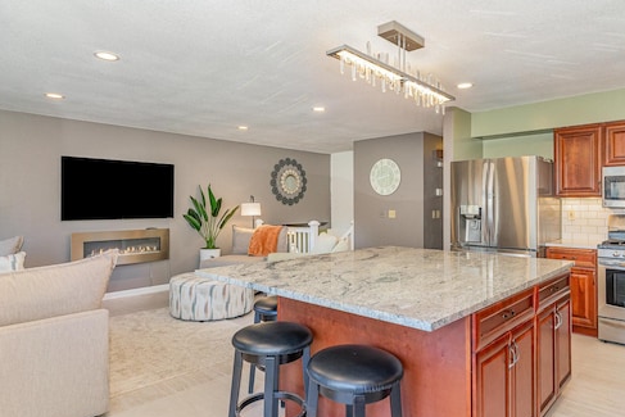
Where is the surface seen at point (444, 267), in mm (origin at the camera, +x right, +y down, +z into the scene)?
(815, 361, 2433)

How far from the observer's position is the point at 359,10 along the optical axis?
2.26 m

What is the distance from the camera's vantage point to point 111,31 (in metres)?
2.64

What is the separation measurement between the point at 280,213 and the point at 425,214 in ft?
9.27

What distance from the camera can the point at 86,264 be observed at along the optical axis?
2.55 meters

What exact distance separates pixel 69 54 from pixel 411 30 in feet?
8.06

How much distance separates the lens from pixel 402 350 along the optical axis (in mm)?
1821

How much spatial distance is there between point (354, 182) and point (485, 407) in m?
5.62

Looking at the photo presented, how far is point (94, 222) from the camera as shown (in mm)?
5602

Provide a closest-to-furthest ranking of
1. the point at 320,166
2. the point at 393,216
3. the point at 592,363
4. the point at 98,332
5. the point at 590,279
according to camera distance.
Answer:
the point at 98,332
the point at 592,363
the point at 590,279
the point at 393,216
the point at 320,166

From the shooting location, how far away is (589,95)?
12.7 feet

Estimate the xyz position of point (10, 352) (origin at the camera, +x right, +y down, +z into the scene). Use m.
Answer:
(-1.59, 0.76, 2.26)

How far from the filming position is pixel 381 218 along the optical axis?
6825 mm

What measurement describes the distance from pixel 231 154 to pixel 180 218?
1407 mm

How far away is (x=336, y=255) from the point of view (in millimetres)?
2992

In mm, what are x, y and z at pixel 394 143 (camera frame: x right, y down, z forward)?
(1361, -1077, 6539)

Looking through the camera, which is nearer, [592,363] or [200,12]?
[200,12]

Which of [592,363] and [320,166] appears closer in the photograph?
[592,363]

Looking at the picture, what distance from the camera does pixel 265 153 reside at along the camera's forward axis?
7469mm

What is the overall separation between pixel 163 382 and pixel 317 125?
367 centimetres

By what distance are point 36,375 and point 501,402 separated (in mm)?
2433

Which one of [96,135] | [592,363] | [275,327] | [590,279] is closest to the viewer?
[275,327]

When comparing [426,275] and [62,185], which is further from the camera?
[62,185]
